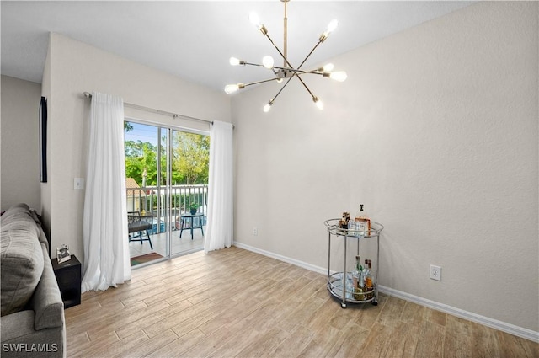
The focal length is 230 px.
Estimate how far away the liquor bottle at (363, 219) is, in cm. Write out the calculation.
Edges: (359, 204), (369, 235)
Real size ≈ 32.6 cm
Size in pixels = √((369 − 359)² + (235 − 204)²) = 33 px
Distance = focal length × real size ÷ size in pixels = 230 × 32.6 ÷ 33 = 227.2 cm
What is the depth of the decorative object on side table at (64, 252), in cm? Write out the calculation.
Edges: (63, 244), (63, 262)
Real size ≈ 17.7 cm
Size in pixels = 262 − 244 = 18 px
Distance = focal length × real size ÷ size in pixels = 230 × 17.7 ÷ 18 = 226.2 cm
